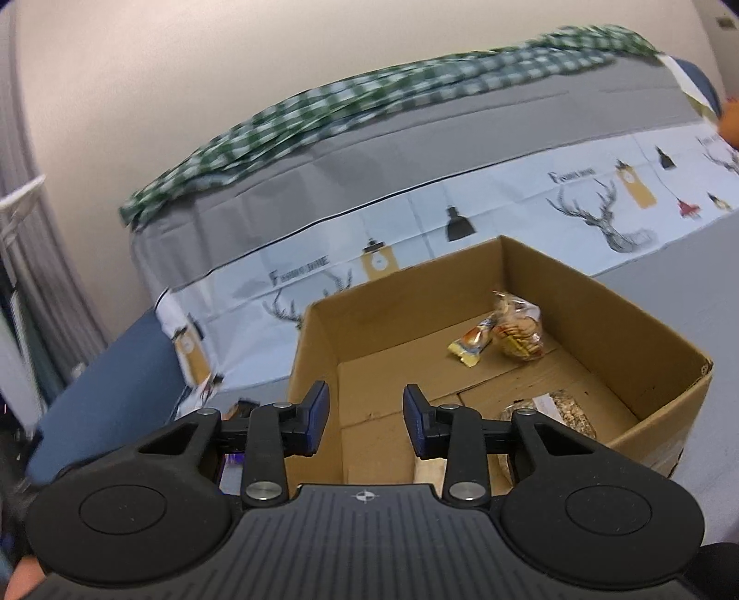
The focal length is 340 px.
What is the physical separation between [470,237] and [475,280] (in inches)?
8.29

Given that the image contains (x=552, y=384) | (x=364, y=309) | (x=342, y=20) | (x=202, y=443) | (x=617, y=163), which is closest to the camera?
(x=202, y=443)

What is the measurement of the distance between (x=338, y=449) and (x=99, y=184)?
102.4 cm

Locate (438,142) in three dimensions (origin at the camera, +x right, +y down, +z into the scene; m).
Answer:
(0.148, -0.333, 0.627)

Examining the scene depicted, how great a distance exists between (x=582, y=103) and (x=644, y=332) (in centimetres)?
71.6

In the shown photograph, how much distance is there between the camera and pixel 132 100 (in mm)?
688

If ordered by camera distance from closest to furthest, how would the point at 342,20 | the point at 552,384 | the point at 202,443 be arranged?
the point at 202,443 < the point at 552,384 < the point at 342,20

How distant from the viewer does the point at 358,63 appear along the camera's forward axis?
0.723 metres

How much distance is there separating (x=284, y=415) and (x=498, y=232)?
2.023ft

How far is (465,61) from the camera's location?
1.983ft

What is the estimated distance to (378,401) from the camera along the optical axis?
1.279 feet

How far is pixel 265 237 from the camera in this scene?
26.16 inches

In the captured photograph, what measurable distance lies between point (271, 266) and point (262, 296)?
6.4 cm

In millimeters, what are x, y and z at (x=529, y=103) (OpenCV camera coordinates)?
(366, -456, 607)

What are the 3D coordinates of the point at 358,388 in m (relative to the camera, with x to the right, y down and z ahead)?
(-0.008, 0.100, 0.423)

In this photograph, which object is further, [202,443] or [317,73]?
[317,73]

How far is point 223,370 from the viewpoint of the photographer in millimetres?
659

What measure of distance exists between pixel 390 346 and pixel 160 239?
1.800 feet

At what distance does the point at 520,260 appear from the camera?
0.391m

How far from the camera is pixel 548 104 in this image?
60.3cm

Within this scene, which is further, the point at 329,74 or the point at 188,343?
the point at 329,74

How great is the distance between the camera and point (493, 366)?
0.365 metres

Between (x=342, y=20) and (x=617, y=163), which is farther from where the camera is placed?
(x=342, y=20)
